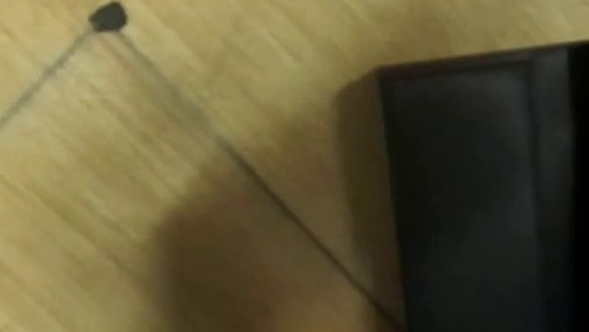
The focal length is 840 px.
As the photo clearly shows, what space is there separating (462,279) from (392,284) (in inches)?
1.00

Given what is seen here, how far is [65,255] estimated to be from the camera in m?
0.159

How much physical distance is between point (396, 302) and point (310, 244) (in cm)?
2.0

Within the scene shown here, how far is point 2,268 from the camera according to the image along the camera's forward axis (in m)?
0.159

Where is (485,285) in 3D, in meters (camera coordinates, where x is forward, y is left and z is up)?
(0.134, -0.031, -0.020)

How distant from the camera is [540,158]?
13.1cm

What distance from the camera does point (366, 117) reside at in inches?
5.98

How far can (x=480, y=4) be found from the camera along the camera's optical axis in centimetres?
14.8

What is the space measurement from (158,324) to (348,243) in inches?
1.55

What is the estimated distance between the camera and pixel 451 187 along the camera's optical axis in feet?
0.432

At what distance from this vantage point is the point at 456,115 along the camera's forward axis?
0.424 feet

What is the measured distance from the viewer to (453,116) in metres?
0.129

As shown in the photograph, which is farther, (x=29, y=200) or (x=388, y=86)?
(x=29, y=200)

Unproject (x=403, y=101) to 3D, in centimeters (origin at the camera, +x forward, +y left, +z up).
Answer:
(13.0, -1.7, 1.0)

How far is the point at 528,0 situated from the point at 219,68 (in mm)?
55

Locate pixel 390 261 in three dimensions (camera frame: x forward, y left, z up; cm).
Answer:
(15.7, -1.8, -1.8)

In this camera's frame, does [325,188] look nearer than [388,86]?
No

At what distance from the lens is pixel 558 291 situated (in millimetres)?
142

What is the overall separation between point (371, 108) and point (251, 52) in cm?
2.3

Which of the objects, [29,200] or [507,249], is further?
[29,200]

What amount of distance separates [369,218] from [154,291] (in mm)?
43
